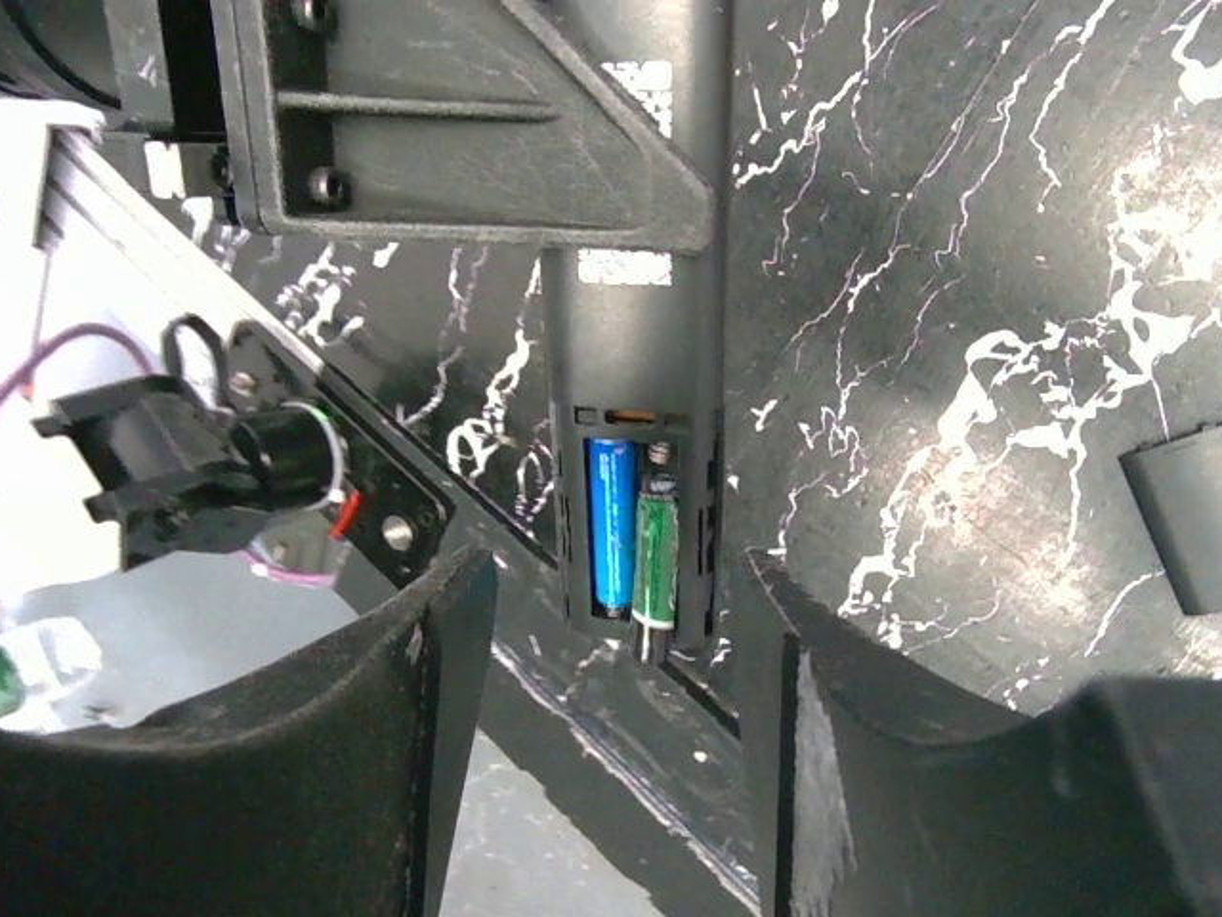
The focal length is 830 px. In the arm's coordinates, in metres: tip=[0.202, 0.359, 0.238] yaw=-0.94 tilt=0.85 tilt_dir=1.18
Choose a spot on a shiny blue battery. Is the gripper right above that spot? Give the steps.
Shiny blue battery: pixel (611, 453)
Where the gripper would land: (701, 521)
Offset right in the picture ~ -0.017 m
Offset up in the picture ~ 0.015 m
Picture right, in the arm's axes = (cos(yaw), sin(yaw)) = (cos(-0.94), sin(-0.94)) = (0.590, -0.808)
Picture up, in the arm's axes = (-sin(yaw), cos(yaw)) = (0.808, 0.590)
Move = offset right * picture right + offset up * picture up = -0.017 * (0.590, -0.808) + 0.015 * (0.808, 0.590) = (0.002, 0.023) m
New position = tip + move = (0.202, 0.359) + (0.002, 0.023) = (0.204, 0.382) m
Length of the move = sqrt(0.002**2 + 0.023**2) = 0.023 m
Lined up (within 0.02 m)? 0.023 >= 0.02, so no
